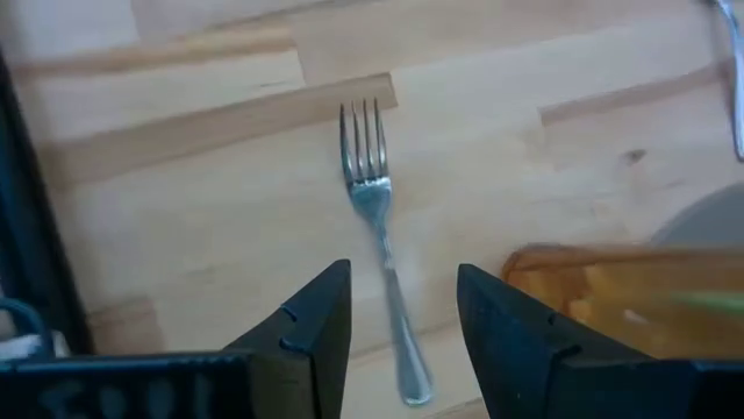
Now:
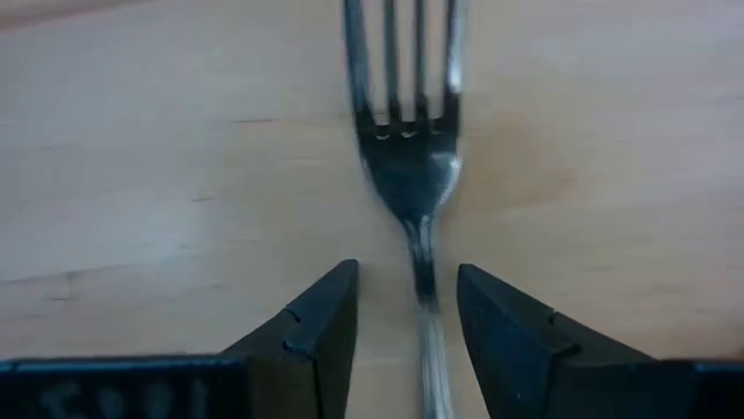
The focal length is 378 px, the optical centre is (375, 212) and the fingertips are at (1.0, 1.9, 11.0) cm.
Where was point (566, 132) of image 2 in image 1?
[438, 172]
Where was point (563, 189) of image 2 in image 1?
[442, 197]
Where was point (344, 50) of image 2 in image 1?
[338, 146]
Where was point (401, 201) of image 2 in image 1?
[367, 212]
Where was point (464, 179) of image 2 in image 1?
[395, 198]
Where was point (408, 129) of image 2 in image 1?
[367, 179]
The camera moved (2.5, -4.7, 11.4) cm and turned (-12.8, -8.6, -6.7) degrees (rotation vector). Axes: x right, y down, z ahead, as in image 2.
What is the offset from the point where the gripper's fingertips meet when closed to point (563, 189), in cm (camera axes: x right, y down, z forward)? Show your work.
Match in image 1: (442, 197)
Lens distortion: small
Without the rotation = (442, 197) rotated by (12.8, 8.6, 6.7) degrees = (513, 120)
Parallax in y = 120 - 189 = -69 px
Pixels from centre = 120 - 212 = -92 px
Depth = (focal length * move down - pixels from centre * move ahead) / parallax = (378 * (-4.7) - (-92) * 11.4) / (-69) = (-1776.6 - (-1048.8)) / (-69) = -727.8 / (-69) = 10.5 cm
Right of the camera = (x - centre x) * depth / focal length = (563 - 375) * 10.5 / 378 = 5.2 cm
Down from the camera = (y - centre y) * depth / focal length = (189 - 212) * 10.5 / 378 = -0.6 cm
Offset = (right, down, depth) - fingertips = (5.2, -0.6, 10.5) - (1.0, 1.9, 11.0) = (4.2, -2.5, -0.5) cm
Would closing now pinch that exact spot? no
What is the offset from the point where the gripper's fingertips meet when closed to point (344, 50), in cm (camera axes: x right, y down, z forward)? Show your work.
Match in image 1: (338, 146)
Lens distortion: small
Without the rotation = (338, 146) rotated by (12.8, 8.6, 6.7) degrees = (408, 53)
Parallax in x = 408 - 344 = 64 px
Pixels from centre = 408 - 375 = 33 px
Depth = (focal length * move right - pixels from centre * move ahead) / parallax = (378 * 2.5 - 33 * 11.4) / 64 = (945 - 376.2) / 64 = 568.8 / 64 = 8.9 cm
Right of the camera = (x - centre x) * depth / focal length = (344 - 375) * 8.9 / 378 = -0.7 cm
Down from the camera = (y - centre y) * depth / focal length = (50 - 212) * 8.9 / 378 = -3.8 cm
Offset = (right, down, depth) - fingertips = (-0.7, -3.8, 8.9) - (1.0, 1.9, 11.0) = (-1.7, -5.7, -2.1) cm
Would closing now pinch that exact spot? no
